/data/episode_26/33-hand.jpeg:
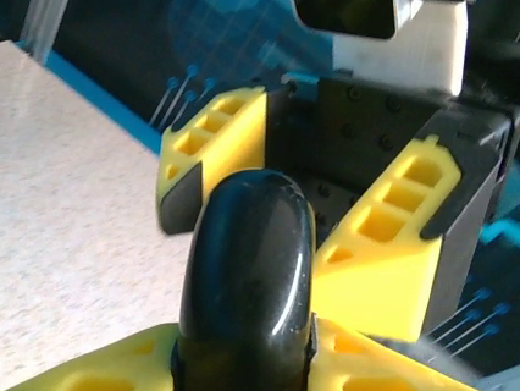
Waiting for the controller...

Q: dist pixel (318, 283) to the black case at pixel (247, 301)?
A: 61 mm
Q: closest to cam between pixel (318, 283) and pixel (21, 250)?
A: pixel (318, 283)
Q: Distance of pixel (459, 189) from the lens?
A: 133 mm
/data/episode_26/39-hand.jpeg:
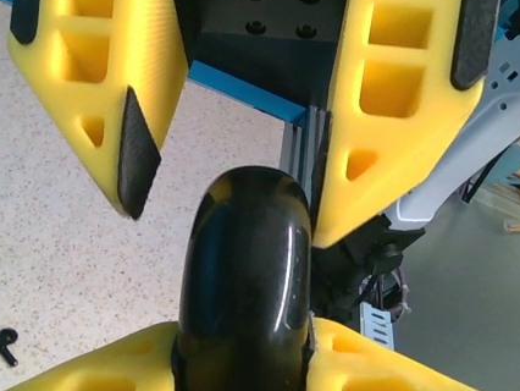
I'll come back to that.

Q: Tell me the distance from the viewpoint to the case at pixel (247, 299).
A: 66 mm
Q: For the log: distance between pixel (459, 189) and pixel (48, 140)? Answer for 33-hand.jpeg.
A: 638 mm
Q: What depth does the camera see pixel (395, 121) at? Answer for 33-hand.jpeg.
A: 177 mm
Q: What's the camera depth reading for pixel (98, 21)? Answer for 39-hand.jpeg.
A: 88 mm
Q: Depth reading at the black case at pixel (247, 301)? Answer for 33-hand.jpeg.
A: 66 mm
